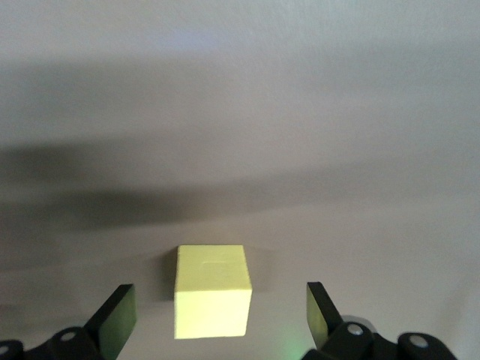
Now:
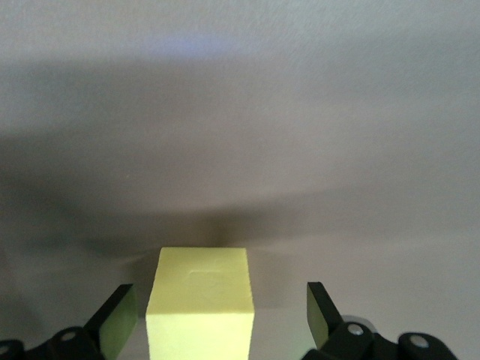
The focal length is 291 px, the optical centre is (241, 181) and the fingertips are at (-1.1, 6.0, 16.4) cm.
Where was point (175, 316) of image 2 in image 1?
[196, 292]
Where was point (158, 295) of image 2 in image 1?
[182, 278]
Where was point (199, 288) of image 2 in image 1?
[212, 272]
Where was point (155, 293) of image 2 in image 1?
[180, 277]
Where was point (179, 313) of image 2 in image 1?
[198, 291]
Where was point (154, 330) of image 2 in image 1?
[181, 303]
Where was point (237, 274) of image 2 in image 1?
[238, 264]
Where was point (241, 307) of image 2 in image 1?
[241, 285]
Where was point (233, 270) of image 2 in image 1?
[235, 261]
